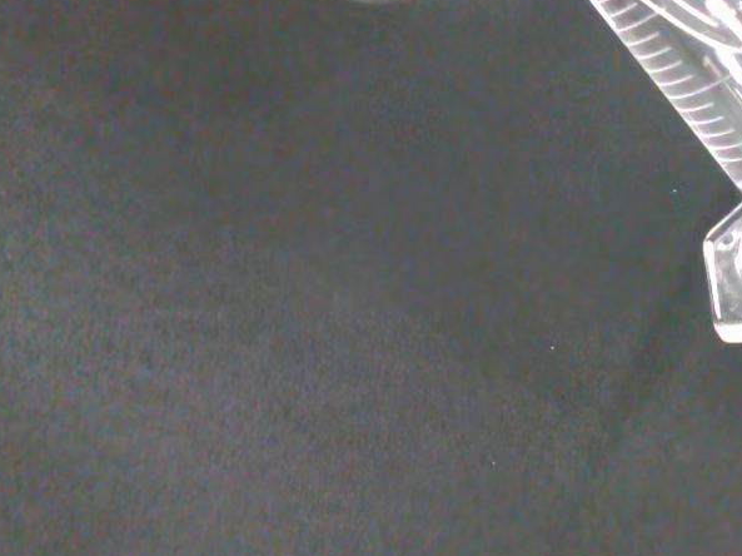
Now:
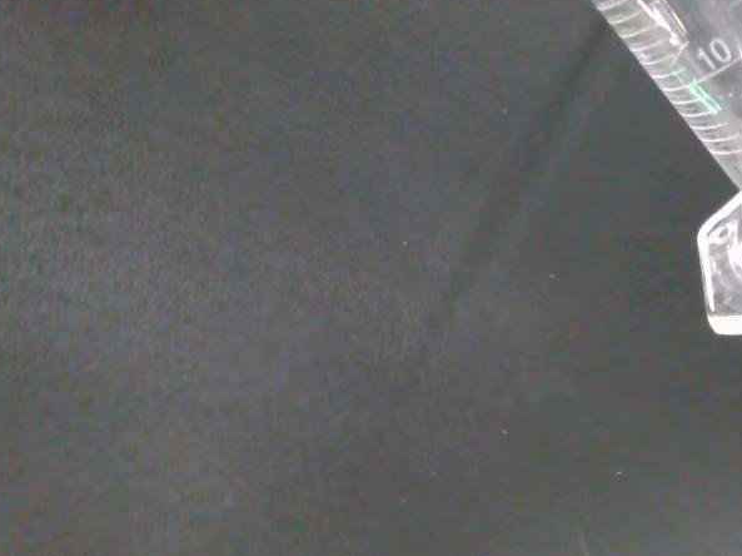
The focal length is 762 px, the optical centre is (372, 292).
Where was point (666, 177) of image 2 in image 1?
out of view
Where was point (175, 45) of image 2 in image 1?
[293, 134]
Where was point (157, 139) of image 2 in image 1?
[272, 229]
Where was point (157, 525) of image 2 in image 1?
out of view
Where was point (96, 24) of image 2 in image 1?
[218, 116]
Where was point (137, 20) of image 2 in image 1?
[256, 111]
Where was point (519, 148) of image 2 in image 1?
[693, 235]
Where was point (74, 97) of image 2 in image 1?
[193, 188]
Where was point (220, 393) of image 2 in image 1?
[333, 520]
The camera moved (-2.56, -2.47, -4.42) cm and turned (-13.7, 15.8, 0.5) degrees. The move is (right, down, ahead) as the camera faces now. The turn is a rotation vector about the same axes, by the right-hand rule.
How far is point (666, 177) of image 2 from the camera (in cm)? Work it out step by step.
Same point in image 1: out of view, so can't triangulate
Estimated depth ≈ 33.6 cm
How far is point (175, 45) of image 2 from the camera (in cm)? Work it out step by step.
Same point in image 1: (293, 134)
Lens distortion: small
Without the rotation = (293, 134) rotated by (13.7, -15.8, -0.5) degrees = (47, -90)
Parallax in y = -90 − 45 = -135 px
Pixels from centre = -90 − 292 = -382 px
Depth = (focal length × move down − pixels from centre × move ahead) / parallax = (762 × (-2.47) − (-382) × (-4.42)) / (-135) = (-1882.14 − 1688.44) / (-135) = -3570.58 / (-135) = 26.4 cm
